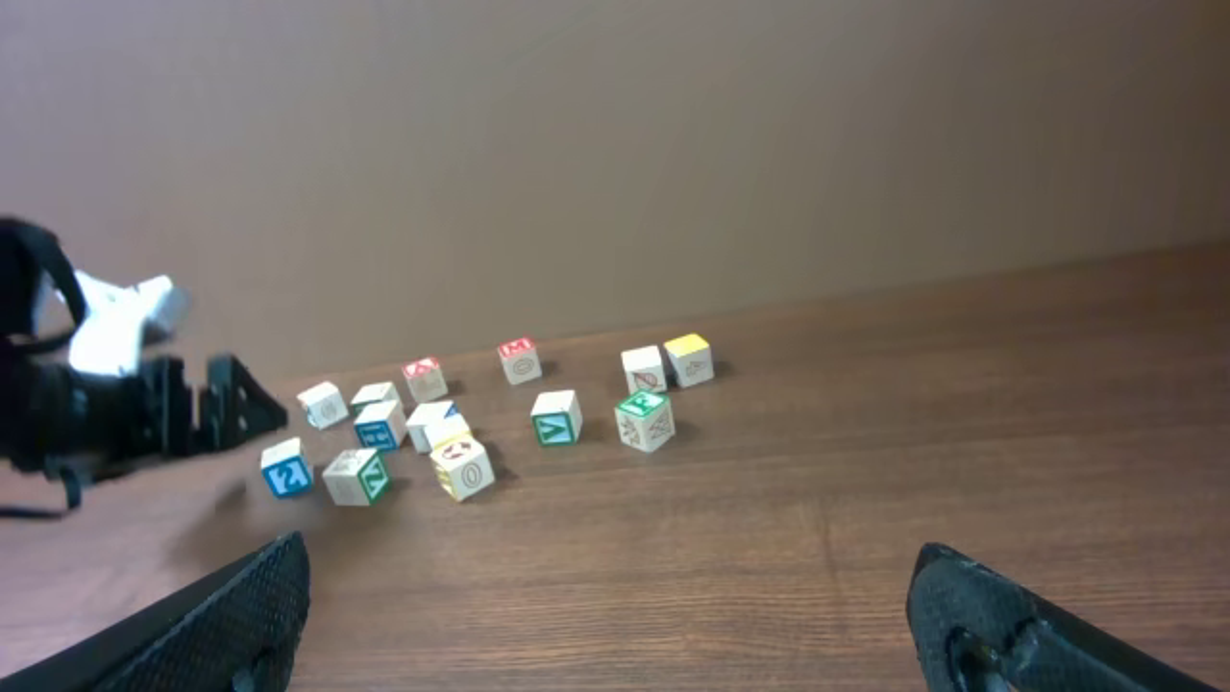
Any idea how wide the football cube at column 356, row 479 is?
4.2 cm
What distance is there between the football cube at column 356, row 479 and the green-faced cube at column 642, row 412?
20.6 cm
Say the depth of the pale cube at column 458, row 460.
42.3 cm
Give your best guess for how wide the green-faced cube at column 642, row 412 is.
3.9 cm
